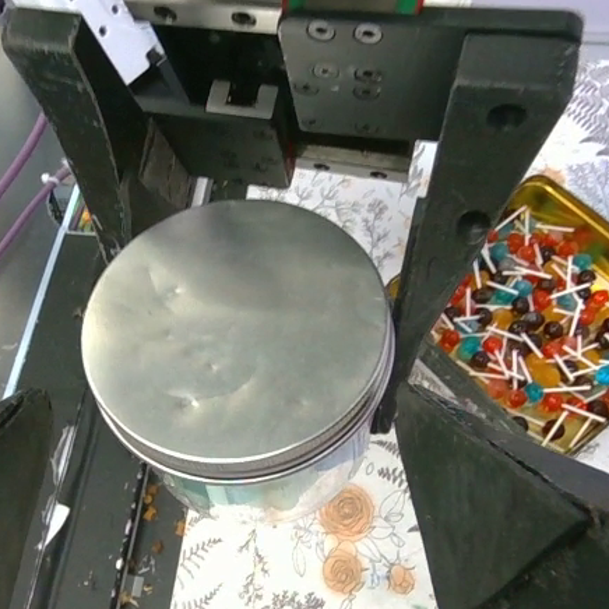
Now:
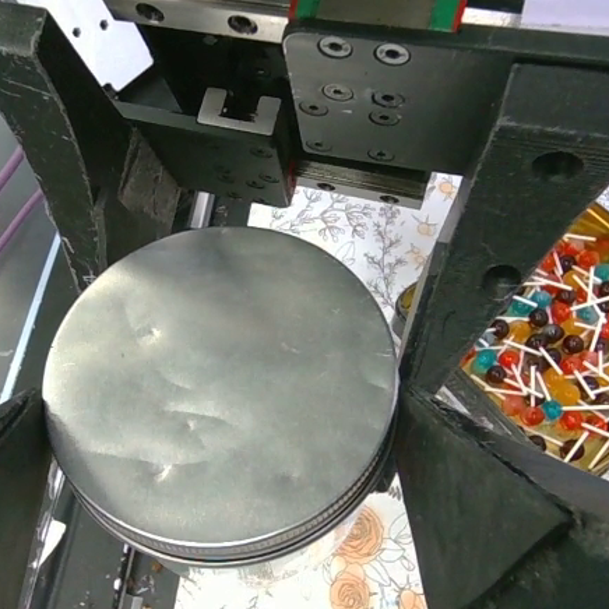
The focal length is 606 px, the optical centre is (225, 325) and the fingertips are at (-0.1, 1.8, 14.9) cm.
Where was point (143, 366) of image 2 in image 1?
[167, 318]
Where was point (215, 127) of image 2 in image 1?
[221, 115]
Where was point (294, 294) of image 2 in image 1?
[296, 252]
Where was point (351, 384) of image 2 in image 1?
[349, 324]
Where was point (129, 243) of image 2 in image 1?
[149, 219]
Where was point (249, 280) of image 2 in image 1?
[257, 243]
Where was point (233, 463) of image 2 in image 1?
[249, 393]
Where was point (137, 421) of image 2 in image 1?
[165, 363]
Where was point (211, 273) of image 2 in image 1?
[223, 238]
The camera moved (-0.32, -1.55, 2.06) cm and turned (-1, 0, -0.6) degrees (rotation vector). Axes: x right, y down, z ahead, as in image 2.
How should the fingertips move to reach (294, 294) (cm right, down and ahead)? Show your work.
Same point in image 1: (296, 252)
Lens distortion: small
Without the rotation = (296, 252) rotated by (1, 0, 0.6) degrees = (297, 242)
Parallax in y = 242 - 294 = -52 px
Pixels from centre = 242 - 325 = -83 px
Depth = (focal length * move down - pixels from centre * move ahead) / parallax = (606 * (-1.55) - (-83) * 2.06) / (-52) = (-939.3 - (-170.98)) / (-52) = -768.32 / (-52) = 14.8 cm
Right of the camera = (x - centre x) * depth / focal length = (294 - 225) * 14.8 / 606 = 1.7 cm
Down from the camera = (y - centre y) * depth / focal length = (294 - 325) * 14.8 / 606 = -0.8 cm
Offset = (right, down, depth) - fingertips = (1.7, -0.8, 14.8) - (-0.1, 1.8, 14.9) = (1.8, -2.6, -0.1) cm
Between the fingers? no
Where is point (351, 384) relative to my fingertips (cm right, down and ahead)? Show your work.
Same point in image 1: (349, 324)
Lens distortion: small
Without the rotation = (349, 324) rotated by (1, 0, 0.6) degrees = (349, 315)
Parallax in y = 315 - 384 = -69 px
Pixels from centre = 315 - 325 = -10 px
Depth = (focal length * move down - pixels from centre * move ahead) / parallax = (606 * (-1.55) - (-10) * 2.06) / (-69) = (-939.3 - (-20.6)) / (-69) = -918.7 / (-69) = 13.3 cm
Right of the camera = (x - centre x) * depth / focal length = (351 - 225) * 13.3 / 606 = 2.8 cm
Down from the camera = (y - centre y) * depth / focal length = (384 - 325) * 13.3 / 606 = 1.3 cm
Offset = (right, down, depth) - fingertips = (2.8, 1.3, 13.3) - (-0.1, 1.8, 14.9) = (2.9, -0.5, -1.6) cm
Between the fingers? maybe
